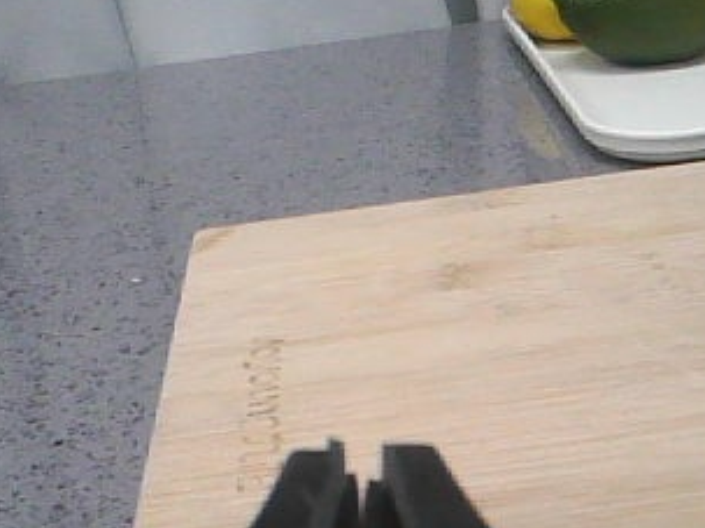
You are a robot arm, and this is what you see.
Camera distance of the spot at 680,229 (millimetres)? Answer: about 330 millimeters
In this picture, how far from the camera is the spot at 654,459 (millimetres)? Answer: about 230 millimeters
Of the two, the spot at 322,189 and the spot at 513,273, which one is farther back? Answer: the spot at 322,189
